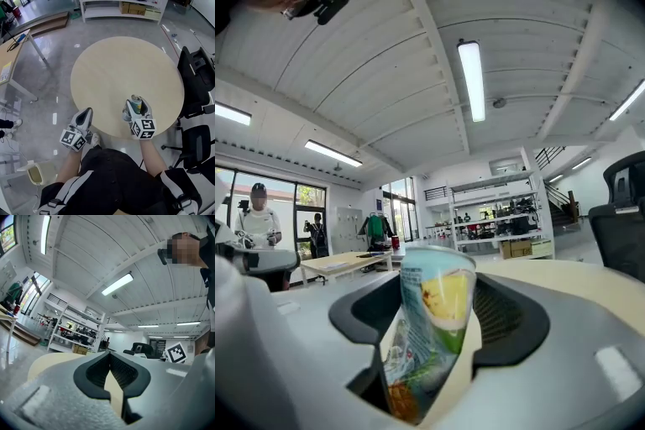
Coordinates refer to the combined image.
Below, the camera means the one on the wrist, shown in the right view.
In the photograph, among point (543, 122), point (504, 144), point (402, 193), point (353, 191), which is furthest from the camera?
point (402, 193)

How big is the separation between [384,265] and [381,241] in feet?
4.02

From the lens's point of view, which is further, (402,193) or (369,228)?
(402,193)

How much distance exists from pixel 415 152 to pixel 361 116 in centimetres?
150.9

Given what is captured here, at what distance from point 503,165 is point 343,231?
8074 mm

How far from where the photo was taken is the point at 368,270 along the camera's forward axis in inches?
121.47

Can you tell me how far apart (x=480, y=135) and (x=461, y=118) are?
0.93 metres

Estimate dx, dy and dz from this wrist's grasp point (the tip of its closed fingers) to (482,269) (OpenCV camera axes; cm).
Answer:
(31.6, 29.2, 59.3)

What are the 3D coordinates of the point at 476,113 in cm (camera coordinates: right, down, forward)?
(63.2, -141.5, 139.2)

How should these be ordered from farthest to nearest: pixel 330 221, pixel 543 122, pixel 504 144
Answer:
pixel 330 221 > pixel 504 144 > pixel 543 122

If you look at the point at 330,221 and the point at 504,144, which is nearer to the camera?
the point at 504,144

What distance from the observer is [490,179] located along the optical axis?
2354 millimetres

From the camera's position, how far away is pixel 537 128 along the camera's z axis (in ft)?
6.26

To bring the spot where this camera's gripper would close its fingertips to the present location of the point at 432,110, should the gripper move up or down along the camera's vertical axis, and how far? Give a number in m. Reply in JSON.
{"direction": "up", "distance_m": 1.725}

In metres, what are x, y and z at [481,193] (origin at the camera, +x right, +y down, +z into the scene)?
(3.080, -1.277, 7.087)

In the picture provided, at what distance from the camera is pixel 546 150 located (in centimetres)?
391.9

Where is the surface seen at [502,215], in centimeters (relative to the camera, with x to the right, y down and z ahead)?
(156.7, 1.8, 247.5)

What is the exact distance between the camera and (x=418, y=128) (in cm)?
205.9

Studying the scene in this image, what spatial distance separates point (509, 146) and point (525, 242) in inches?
89.52

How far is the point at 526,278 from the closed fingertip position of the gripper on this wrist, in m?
0.61

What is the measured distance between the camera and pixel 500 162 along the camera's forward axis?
6.41m

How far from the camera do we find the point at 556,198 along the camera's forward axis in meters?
4.04

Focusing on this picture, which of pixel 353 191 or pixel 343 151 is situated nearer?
pixel 343 151

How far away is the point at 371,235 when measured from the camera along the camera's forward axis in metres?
4.26

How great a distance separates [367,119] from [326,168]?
2111 mm

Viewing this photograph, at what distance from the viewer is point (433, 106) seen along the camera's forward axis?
157.8cm

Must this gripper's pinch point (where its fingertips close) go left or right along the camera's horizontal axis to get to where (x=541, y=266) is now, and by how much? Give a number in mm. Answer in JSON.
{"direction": "right", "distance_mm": 590}
